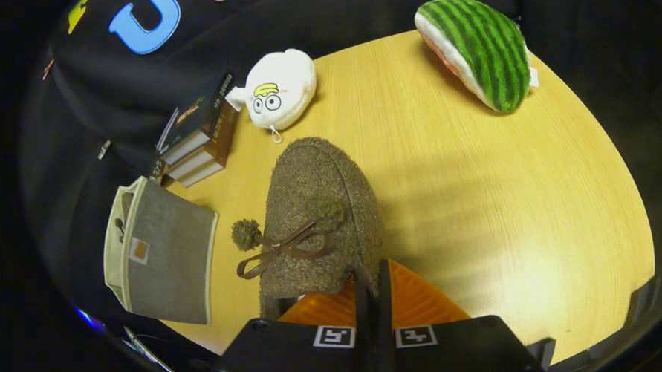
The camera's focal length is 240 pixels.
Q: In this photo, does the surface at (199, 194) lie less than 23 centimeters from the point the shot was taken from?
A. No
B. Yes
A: A. No
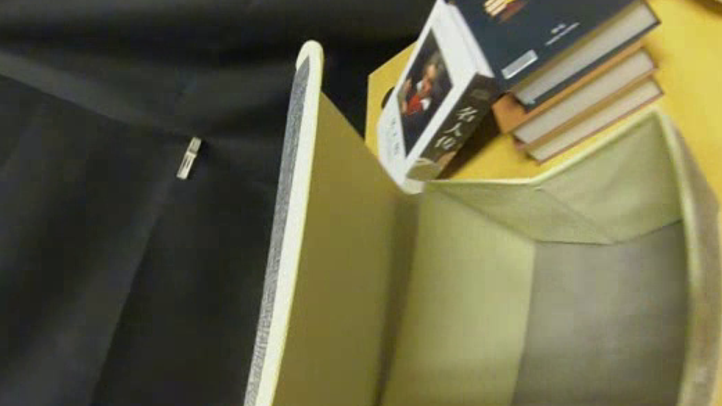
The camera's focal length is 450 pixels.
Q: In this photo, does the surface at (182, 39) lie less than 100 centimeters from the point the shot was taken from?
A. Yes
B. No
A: A. Yes
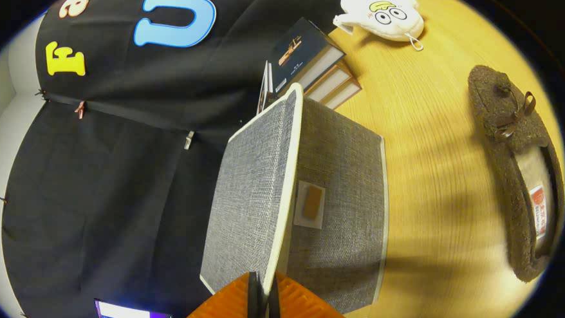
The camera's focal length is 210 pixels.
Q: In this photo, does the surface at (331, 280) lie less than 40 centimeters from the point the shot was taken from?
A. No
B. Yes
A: B. Yes
